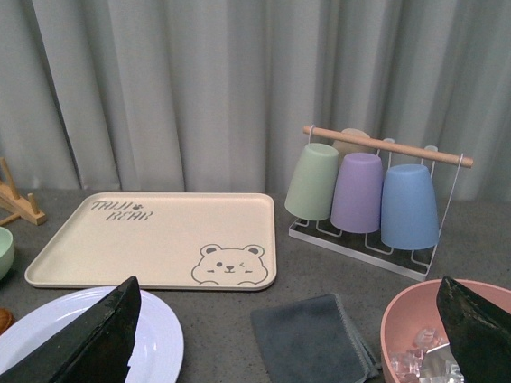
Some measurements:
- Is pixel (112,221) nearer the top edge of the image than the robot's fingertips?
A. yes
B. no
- A. yes
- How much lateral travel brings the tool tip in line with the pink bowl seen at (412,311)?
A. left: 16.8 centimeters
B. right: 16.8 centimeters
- B. right: 16.8 centimeters
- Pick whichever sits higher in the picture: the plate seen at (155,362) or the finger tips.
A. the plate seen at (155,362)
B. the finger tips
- B. the finger tips
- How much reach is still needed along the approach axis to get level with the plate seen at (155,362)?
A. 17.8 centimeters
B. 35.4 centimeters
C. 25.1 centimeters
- A. 17.8 centimeters
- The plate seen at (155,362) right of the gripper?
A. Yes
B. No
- B. No
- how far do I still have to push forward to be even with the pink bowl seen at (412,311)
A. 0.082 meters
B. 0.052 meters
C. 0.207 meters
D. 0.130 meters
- C. 0.207 meters
